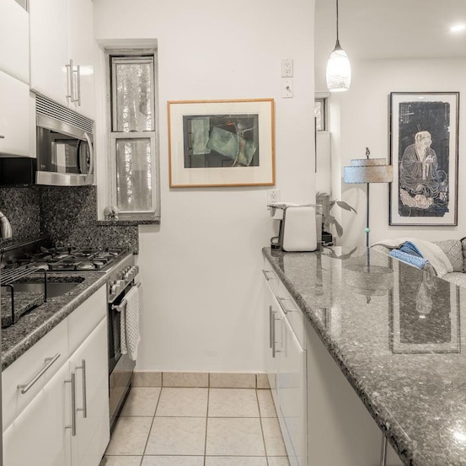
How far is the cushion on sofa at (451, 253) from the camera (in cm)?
416.4
